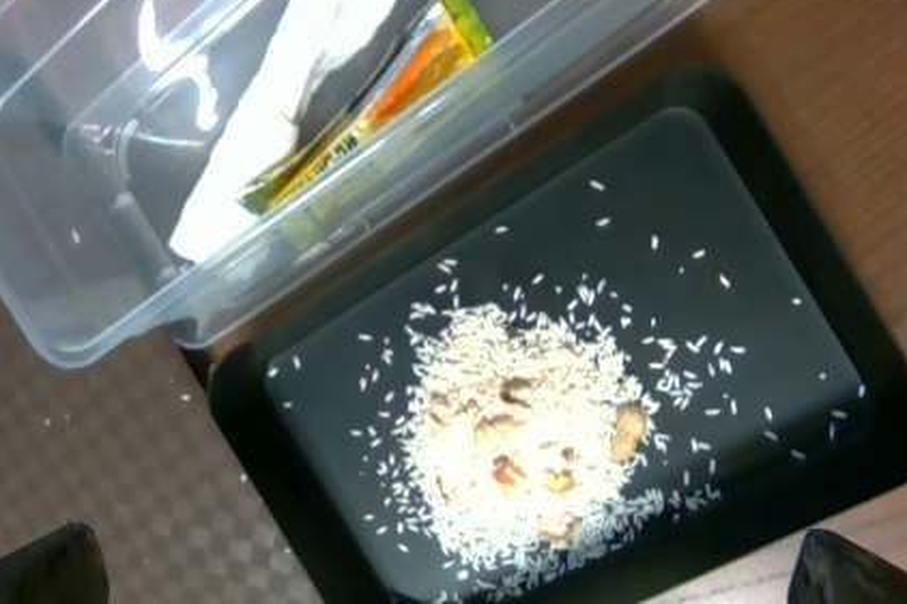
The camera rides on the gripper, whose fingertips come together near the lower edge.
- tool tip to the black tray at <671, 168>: 25.8 cm
